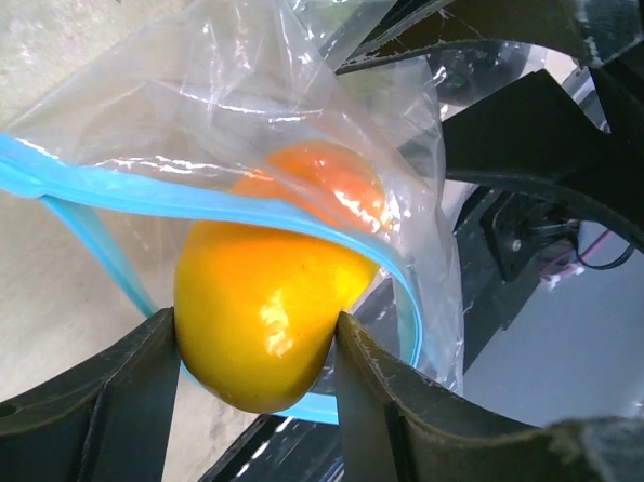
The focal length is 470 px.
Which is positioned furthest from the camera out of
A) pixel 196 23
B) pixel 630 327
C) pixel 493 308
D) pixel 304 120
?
pixel 630 327

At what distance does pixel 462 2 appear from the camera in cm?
13.5

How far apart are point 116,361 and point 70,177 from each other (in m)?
0.047

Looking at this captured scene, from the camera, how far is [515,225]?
0.384 metres

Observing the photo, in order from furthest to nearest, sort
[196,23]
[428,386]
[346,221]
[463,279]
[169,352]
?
[463,279] → [196,23] → [346,221] → [169,352] → [428,386]

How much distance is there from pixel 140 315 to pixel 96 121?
3.33 inches

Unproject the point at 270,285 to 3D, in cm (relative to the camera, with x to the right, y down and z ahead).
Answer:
(-1.4, 1.2, 12.3)

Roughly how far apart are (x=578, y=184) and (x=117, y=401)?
0.169 metres

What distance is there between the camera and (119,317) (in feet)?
0.641

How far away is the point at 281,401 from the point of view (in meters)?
0.127

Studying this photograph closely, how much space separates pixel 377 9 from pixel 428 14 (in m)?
0.037

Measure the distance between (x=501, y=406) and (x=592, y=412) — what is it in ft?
0.833

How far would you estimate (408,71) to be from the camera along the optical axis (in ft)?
0.718

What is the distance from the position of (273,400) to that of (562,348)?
1.532ft

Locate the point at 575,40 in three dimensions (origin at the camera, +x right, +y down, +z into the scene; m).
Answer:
(0.058, -0.046, 0.112)

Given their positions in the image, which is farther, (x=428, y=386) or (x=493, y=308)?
(x=493, y=308)

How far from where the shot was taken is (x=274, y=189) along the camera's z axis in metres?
0.135

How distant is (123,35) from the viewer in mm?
175

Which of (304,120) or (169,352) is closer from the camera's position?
(169,352)

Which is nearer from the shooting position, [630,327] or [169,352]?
[169,352]

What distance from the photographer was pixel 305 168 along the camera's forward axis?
0.146 metres

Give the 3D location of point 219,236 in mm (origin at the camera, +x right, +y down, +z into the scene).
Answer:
(-29, -1, 129)

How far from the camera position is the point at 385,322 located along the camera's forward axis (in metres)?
0.310
